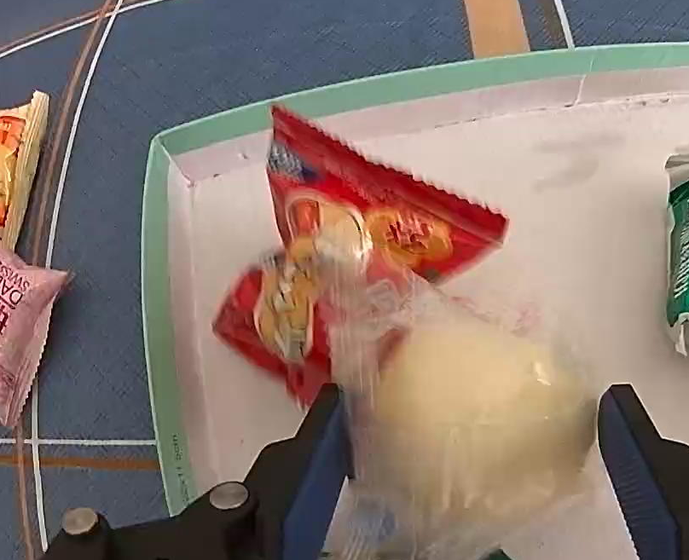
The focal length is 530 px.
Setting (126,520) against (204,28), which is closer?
(126,520)

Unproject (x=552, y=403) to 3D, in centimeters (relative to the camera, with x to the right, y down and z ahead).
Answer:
(4.3, 2.7, 10.3)

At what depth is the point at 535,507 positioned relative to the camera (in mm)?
105

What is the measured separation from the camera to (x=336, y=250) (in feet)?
0.417

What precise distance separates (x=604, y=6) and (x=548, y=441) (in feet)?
0.715

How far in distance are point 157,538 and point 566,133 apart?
193 millimetres

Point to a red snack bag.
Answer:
(373, 222)

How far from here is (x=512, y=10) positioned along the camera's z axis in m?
0.214

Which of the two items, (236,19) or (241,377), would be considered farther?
(236,19)

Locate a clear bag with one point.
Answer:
(477, 426)

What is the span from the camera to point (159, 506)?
0.537ft

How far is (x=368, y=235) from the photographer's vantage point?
0.125 m

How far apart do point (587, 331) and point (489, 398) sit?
76mm

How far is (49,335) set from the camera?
0.192m

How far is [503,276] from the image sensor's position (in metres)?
0.172

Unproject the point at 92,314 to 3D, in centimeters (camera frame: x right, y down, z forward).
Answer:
(-10.2, 1.4, 19.2)

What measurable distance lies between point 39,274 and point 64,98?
0.109 metres

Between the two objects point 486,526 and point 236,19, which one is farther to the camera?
point 236,19

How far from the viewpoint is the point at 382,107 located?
185 mm
